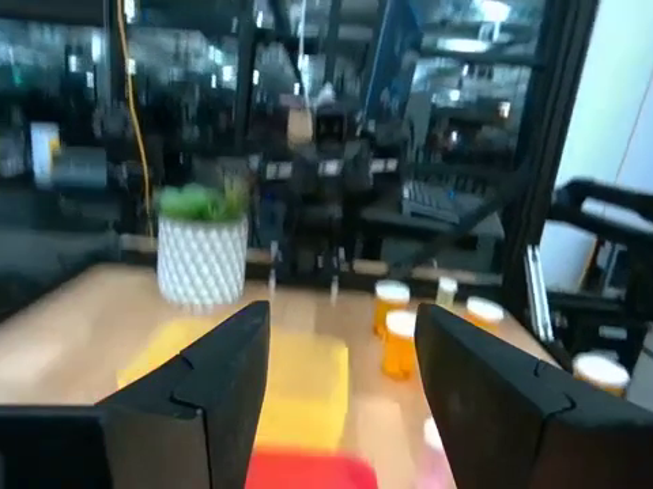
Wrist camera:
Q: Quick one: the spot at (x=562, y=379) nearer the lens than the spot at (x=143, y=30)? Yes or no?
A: yes
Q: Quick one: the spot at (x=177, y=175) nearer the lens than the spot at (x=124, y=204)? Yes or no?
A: no
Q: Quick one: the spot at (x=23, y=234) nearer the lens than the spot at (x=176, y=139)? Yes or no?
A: no
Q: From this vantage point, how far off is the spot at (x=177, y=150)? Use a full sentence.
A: Relative to the camera, the spot at (x=177, y=150) sits at a depth of 2.77 m.
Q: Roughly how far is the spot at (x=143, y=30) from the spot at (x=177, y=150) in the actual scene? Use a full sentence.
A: The distance from the spot at (x=143, y=30) to the spot at (x=177, y=150) is 0.73 m.
